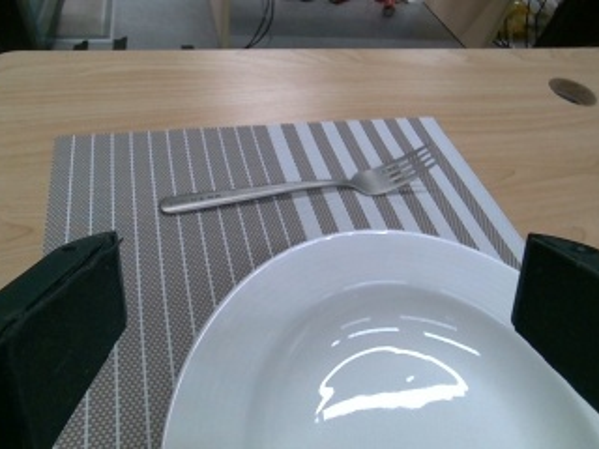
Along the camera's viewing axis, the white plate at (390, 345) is 21.0 cm out.
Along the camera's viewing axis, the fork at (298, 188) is 27.5 cm out.
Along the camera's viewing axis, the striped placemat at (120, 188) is 25.8 cm out.
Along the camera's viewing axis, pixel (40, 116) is 28.9 cm out.
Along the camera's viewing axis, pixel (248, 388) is 16.6 cm out.
